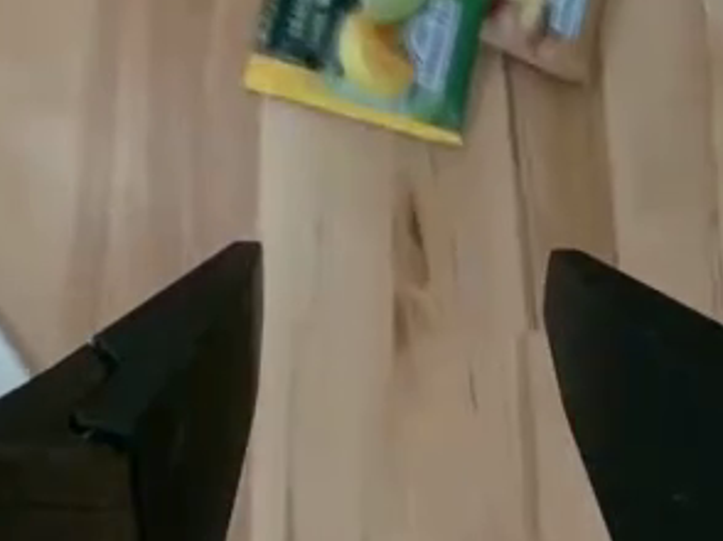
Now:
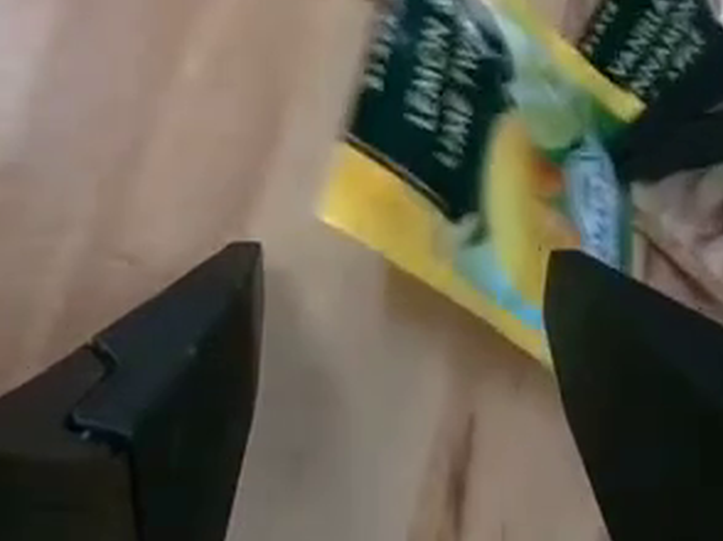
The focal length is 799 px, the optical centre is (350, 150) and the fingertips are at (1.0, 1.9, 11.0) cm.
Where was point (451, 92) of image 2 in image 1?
[315, 13]
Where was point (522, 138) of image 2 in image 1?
[367, 22]
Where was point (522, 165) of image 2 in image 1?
[368, 36]
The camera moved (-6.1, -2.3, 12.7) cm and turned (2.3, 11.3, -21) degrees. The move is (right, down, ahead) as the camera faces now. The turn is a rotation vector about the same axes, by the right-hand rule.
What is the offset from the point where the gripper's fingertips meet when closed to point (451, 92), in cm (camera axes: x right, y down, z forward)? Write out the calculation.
Match in image 1: (315, 13)
Lens distortion: small
Without the rotation = (315, 13) rotated by (-2.3, -11.3, 21) degrees = (205, 10)
Disparity in x = 205 - 451 = -246 px
Pixels from centre = 205 - 350 = -145 px
Depth = (focal length * move right - pixels from centre * move ahead) / disparity = (799 * (-6.1) - (-145) * 12.7) / (-246) = (-4873.9 - (-1841.5)) / (-246) = -3032.4 / (-246) = 12.3 cm
Right of the camera = (x - centre x) * depth / focal length = (451 - 350) * 12.3 / 799 = 1.6 cm
Down from the camera = (y - centre y) * depth / focal length = (92 - 150) * 12.3 / 799 = -0.9 cm
From the fingertips = (right, down, depth) - fingertips = (1.6, -0.9, 12.3) - (1.0, 1.9, 11.0) = (0.6, -2.8, 1.3) cm
Between the fingers? no
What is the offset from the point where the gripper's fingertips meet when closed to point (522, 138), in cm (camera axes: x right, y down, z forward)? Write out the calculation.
Match in image 1: (367, 22)
Lens distortion: small
Without the rotation = (367, 22) rotated by (-2.3, -11.3, 21) degrees = (251, 39)
Disparity in x = 251 - 522 = -271 px
Pixels from centre = 251 - 350 = -99 px
Depth = (focal length * move right - pixels from centre * move ahead) / disparity = (799 * (-6.1) - (-99) * 12.7) / (-271) = (-4873.9 - (-1257.3)) / (-271) = -3616.6 / (-271) = 13.3 cm
Right of the camera = (x - centre x) * depth / focal length = (522 - 350) * 13.3 / 799 = 2.9 cm
Down from the camera = (y - centre y) * depth / focal length = (138 - 150) * 13.3 / 799 = -0.2 cm
From the fingertips = (right, down, depth) - fingertips = (2.9, -0.2, 13.3) - (1.0, 1.9, 11.0) = (1.9, -2.1, 2.3) cm
Between the fingers? no
